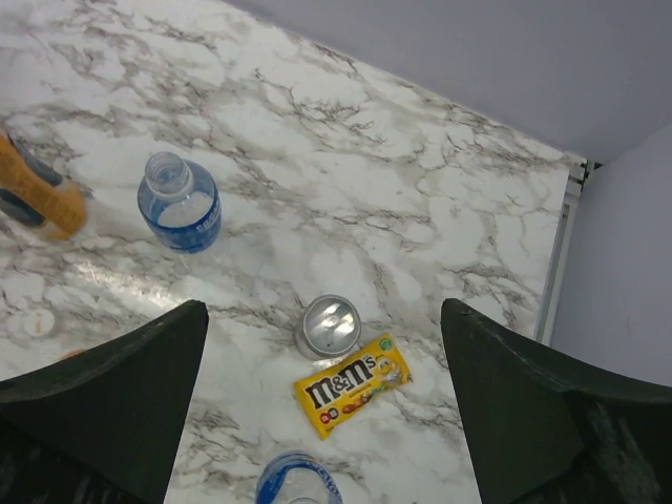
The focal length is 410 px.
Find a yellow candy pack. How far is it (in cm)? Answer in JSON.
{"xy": [332, 394], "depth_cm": 43.7}
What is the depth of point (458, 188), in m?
0.552
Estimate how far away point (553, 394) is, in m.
0.070
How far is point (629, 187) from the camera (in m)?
0.520
